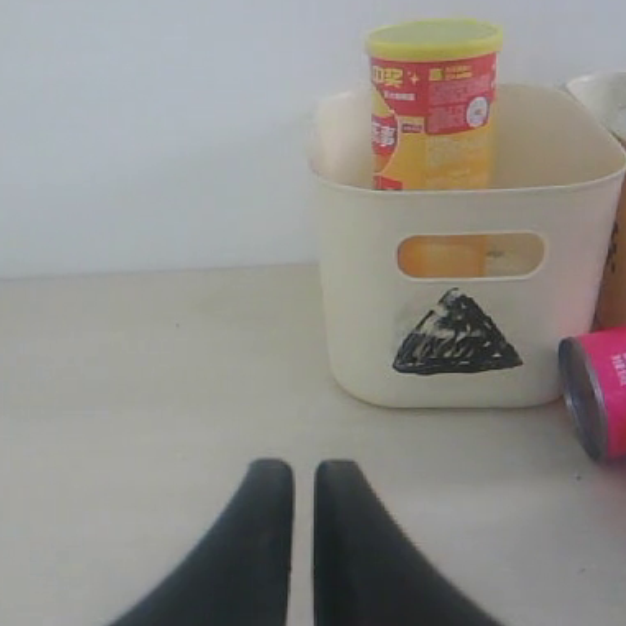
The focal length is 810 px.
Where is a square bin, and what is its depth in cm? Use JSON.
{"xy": [459, 334], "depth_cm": 45.5}
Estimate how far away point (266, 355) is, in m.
0.560
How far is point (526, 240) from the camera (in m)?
0.435
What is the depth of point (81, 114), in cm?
62.4
